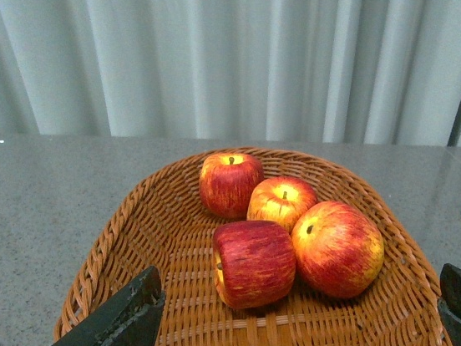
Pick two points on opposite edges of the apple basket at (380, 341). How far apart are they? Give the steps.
Physical span ≈ 24.0 cm
Opposite edges: (79, 270), (434, 271)
Span in the image = √((434 - 79)² + (271 - 270)²) = 355 px
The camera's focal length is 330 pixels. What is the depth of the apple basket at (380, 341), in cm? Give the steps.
Depth = focal length · physical span / span in the image = 330 · 24.0 / 355 = 22.3 cm
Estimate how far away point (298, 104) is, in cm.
62.6
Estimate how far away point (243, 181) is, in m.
0.329
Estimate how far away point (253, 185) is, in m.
0.333
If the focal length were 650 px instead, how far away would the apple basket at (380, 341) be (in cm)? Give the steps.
Depth = focal length · physical span / span in the image = 650 · 24.0 / 355 = 43.9 cm
